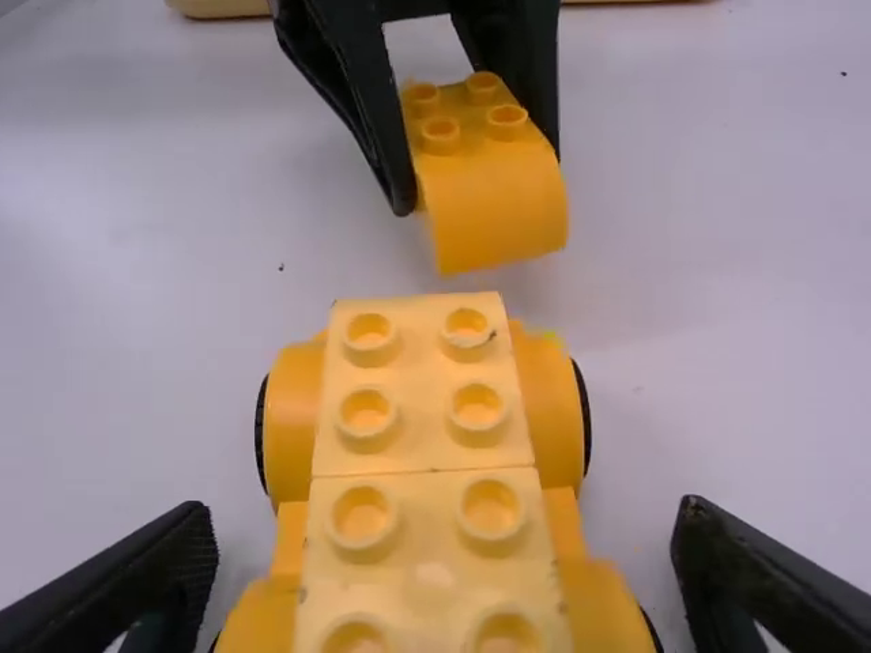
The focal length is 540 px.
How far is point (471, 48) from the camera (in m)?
0.163
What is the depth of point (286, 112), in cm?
24.4
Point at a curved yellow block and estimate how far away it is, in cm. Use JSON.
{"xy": [490, 203], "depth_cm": 11.9}
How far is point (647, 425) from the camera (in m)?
0.124
